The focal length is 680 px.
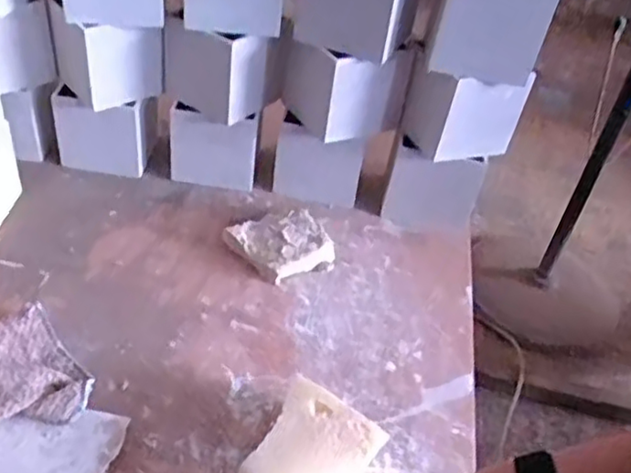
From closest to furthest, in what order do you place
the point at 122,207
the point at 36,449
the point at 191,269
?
the point at 36,449, the point at 191,269, the point at 122,207

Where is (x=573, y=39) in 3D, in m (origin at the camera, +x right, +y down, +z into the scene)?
(0.679, -0.518, 1.828)

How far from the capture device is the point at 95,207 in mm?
877

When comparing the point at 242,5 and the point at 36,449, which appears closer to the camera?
the point at 36,449

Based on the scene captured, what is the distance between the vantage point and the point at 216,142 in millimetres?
883

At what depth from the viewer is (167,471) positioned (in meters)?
0.581

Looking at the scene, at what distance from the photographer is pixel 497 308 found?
5.430 ft

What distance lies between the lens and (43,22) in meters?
0.850

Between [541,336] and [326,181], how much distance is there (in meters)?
0.949

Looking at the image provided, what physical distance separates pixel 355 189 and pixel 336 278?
15.0 cm

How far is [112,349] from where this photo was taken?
27.18 inches

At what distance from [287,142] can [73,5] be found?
0.301 m

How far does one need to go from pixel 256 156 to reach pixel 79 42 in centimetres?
26.5

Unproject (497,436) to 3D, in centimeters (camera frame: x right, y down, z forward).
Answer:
(37.6, 41.4, 141.5)

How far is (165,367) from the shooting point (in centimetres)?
67.0

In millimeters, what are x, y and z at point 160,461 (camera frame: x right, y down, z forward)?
(-137, 198, 589)

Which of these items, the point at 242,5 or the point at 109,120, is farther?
the point at 109,120

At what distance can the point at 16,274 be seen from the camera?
736 millimetres

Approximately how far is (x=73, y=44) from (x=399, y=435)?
601 mm

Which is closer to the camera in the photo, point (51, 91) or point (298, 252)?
point (298, 252)

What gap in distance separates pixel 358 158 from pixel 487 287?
3.083ft

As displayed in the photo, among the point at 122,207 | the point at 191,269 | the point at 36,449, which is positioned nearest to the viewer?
the point at 36,449

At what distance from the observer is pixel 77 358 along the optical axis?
0.671m
